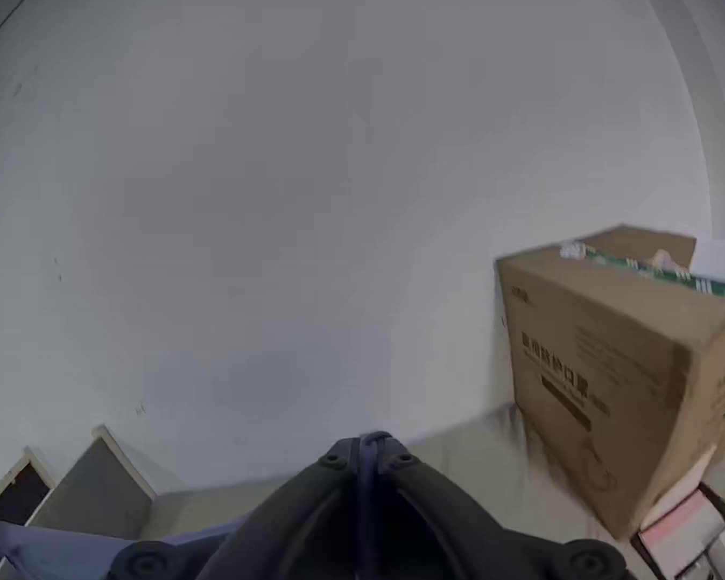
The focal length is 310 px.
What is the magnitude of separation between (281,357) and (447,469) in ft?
1.881

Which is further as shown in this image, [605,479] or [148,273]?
[148,273]

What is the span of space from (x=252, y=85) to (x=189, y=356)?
779mm

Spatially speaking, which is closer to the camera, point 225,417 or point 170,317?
point 170,317

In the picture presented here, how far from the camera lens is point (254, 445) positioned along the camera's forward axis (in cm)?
89.1

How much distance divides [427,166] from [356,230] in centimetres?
24.5

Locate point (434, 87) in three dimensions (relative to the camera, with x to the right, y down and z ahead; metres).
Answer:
(0.181, -0.524, 0.668)

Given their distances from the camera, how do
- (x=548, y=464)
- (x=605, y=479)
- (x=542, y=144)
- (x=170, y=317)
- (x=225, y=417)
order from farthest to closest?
(x=225, y=417) > (x=170, y=317) > (x=542, y=144) > (x=548, y=464) > (x=605, y=479)

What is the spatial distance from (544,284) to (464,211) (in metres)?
0.292

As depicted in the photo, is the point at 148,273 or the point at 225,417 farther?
the point at 225,417

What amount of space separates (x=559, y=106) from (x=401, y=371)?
3.023 feet

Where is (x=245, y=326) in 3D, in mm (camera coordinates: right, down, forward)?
(-324, 97, 801)

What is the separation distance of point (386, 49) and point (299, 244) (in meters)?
0.565

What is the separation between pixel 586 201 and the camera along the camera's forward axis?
29.08 inches

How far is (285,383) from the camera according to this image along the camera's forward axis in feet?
2.780

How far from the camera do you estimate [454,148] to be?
71.5cm

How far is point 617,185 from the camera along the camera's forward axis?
71.7cm

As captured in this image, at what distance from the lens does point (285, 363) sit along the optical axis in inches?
32.81

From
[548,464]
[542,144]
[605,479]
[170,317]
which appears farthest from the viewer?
[170,317]

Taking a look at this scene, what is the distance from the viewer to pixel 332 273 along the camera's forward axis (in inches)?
30.91

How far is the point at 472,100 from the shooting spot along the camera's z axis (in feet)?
2.222

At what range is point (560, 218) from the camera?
75.8 centimetres

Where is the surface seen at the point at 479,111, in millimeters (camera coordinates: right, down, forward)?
(304, -476, 685)
